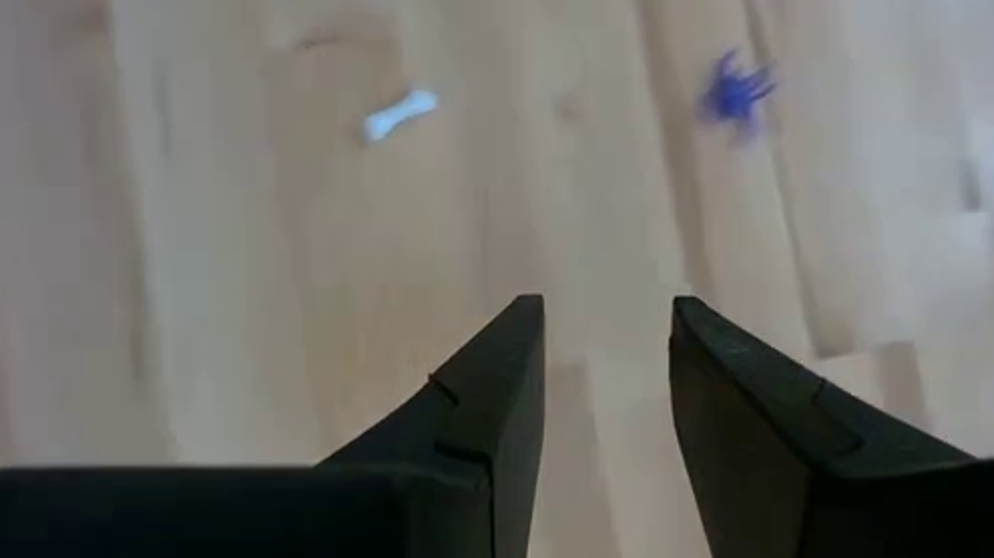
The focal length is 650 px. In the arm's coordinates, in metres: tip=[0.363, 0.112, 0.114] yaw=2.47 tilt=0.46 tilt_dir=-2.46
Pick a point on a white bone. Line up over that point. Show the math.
White bone: pixel (396, 115)
Where the gripper would land: (552, 308)
Error right in the picture ≈ -0.053 m
Error up in the picture ≈ 0.065 m
Picture right, in the arm's axes = (cos(yaw), sin(yaw)) = (cos(2.47), sin(2.47)) = (-0.783, 0.622)
Picture up, in the arm's axes = (-sin(yaw), cos(yaw)) = (-0.622, -0.783)
Move = error right × picture right + error up × picture up = -0.053 × (-0.783, 0.622) + 0.065 × (-0.622, -0.783) = (0.001, -0.084) m
New position = tip + move = (0.363, 0.112) + (0.001, -0.084) = (0.364, 0.028) m
Length of the move = √(0.001² + (-0.084)²) = 0.084 m
Already lined up (within 0.02 m)? 0.084 ≥ 0.02, so no
